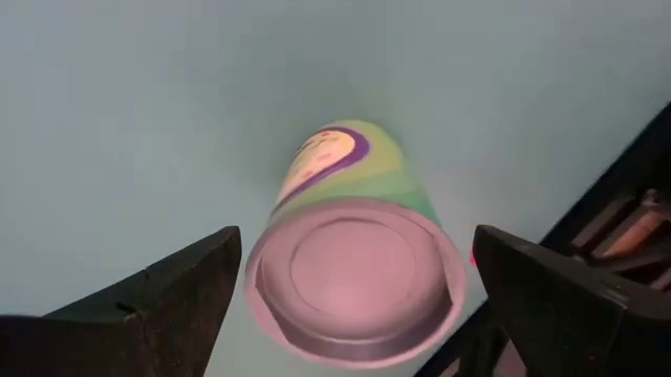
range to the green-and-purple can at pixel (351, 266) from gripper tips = 0.01 m.
